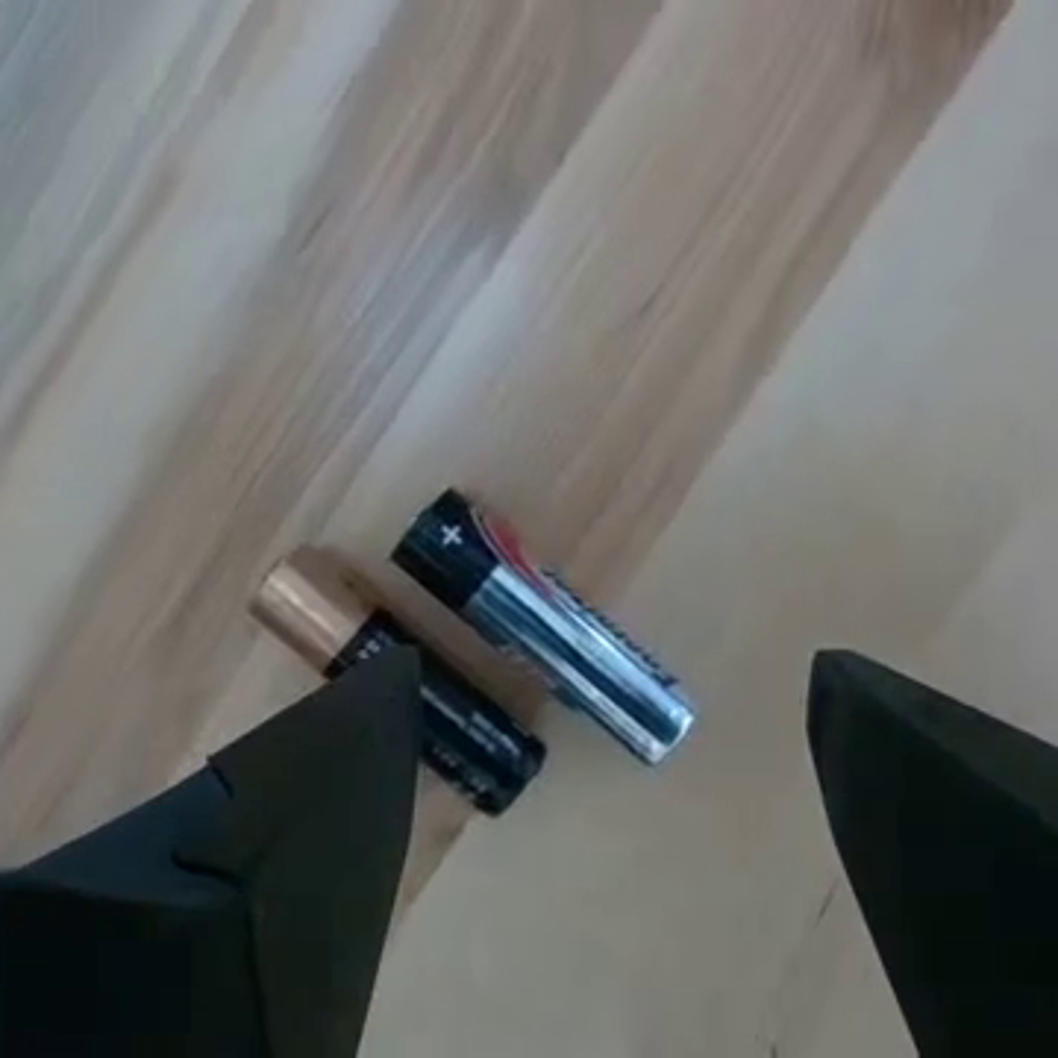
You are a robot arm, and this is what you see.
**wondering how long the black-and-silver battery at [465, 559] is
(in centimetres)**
5.1 cm

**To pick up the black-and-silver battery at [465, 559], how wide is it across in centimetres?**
1.2 cm

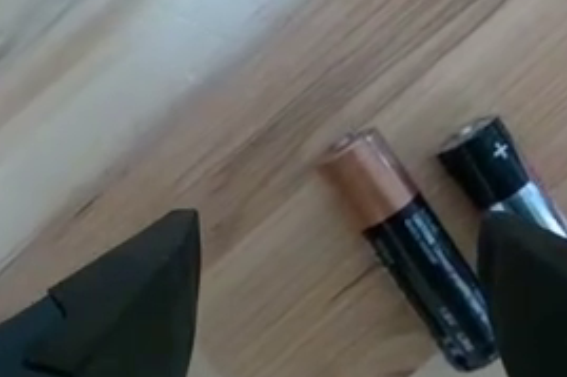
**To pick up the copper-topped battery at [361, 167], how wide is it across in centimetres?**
1.3 cm

